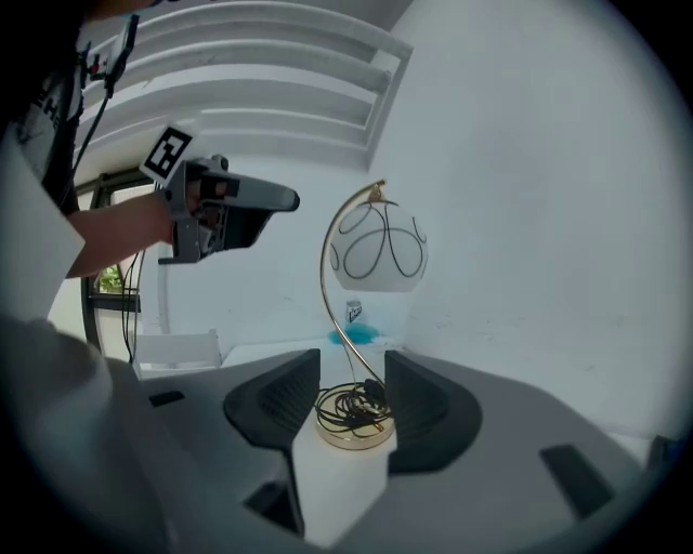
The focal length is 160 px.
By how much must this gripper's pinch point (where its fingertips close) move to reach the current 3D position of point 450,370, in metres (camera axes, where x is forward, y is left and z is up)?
(-0.042, -0.057, 0.006)

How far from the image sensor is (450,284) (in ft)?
1.269

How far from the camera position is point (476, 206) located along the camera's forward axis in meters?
0.304

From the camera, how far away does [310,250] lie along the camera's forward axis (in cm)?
67.8

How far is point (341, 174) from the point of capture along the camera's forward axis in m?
0.743

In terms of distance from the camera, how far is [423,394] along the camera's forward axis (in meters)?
0.060

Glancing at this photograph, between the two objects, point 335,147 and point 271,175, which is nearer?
point 271,175

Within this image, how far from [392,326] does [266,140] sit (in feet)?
3.387

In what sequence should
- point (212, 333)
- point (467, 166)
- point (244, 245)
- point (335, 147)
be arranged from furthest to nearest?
point (335, 147)
point (212, 333)
point (467, 166)
point (244, 245)

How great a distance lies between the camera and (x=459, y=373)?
0.200ft

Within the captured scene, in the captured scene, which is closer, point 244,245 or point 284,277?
point 244,245

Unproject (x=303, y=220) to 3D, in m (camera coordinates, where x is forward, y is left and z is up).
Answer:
(0.672, 0.195, 0.232)

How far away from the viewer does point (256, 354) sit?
499mm

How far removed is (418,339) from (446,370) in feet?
1.609

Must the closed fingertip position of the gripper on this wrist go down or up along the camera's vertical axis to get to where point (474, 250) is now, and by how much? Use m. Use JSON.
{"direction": "up", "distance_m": 0.107}

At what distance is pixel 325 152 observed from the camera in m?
0.716

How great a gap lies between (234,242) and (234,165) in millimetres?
690

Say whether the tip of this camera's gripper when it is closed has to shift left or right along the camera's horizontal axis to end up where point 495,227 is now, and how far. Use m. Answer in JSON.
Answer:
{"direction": "right", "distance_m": 0.317}

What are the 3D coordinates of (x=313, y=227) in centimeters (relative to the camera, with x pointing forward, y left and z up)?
(68.7, 15.4, 20.1)

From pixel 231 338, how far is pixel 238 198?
632mm

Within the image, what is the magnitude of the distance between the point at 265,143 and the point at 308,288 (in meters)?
0.728

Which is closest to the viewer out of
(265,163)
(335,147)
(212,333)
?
(212,333)

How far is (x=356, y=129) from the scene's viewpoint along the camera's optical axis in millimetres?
787

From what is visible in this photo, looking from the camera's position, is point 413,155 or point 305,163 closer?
point 413,155

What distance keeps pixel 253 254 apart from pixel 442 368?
68.9 centimetres

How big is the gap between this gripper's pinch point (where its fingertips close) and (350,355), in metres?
0.468

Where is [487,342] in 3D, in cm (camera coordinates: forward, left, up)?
(28.3, -30.9, -15.3)
